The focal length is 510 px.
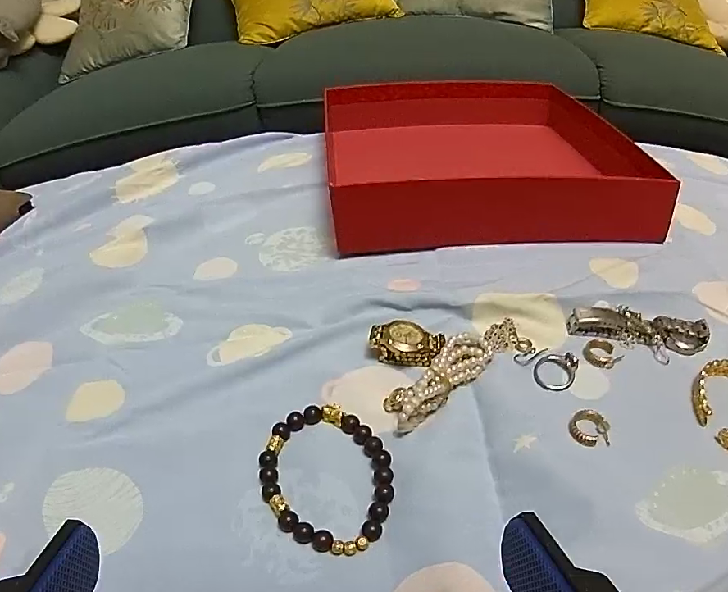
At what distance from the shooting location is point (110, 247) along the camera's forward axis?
0.340 meters

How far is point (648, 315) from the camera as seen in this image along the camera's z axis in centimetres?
26.1

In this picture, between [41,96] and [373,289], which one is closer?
[373,289]

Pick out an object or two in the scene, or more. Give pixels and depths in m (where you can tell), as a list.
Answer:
- dark bead bracelet [325, 480]
- green sofa [465, 71]
- silver watch [640, 329]: 0.251 m
- silver ring [553, 371]
- gold watch [402, 342]: 0.242 m
- light blue planet-print cloth [136, 407]: 0.229 m

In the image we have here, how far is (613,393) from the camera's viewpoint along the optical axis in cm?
22.1

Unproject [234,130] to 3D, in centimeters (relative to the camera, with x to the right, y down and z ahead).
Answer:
(-25.7, -34.9, 99.2)

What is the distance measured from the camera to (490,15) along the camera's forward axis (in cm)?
116.0

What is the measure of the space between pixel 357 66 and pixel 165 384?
2.829 feet

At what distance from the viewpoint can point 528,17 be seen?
1.142m

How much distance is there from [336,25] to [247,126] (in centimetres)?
41.4

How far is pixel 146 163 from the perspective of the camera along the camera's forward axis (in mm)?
492

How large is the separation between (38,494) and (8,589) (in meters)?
0.155

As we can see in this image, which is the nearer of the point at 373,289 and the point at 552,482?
the point at 552,482

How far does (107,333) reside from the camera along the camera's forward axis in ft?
0.917

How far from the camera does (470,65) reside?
920mm

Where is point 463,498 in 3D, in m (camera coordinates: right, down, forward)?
(0.040, 0.077, 0.183)

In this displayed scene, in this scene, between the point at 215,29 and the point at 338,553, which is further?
the point at 215,29

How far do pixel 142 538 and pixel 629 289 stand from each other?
292 mm
